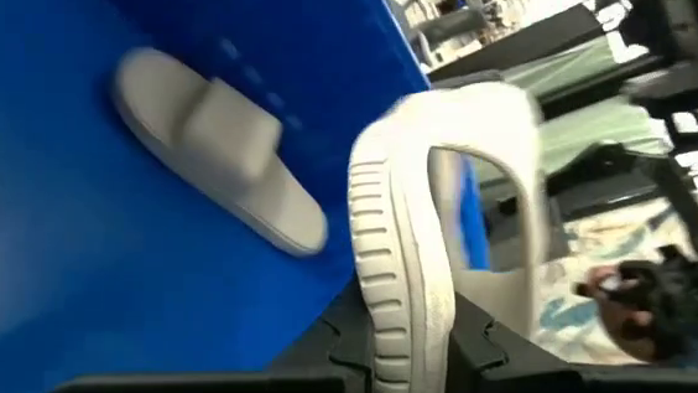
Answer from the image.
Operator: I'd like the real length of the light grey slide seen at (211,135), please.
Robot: Roughly 25.4 centimetres
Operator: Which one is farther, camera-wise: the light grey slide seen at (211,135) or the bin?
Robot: The light grey slide
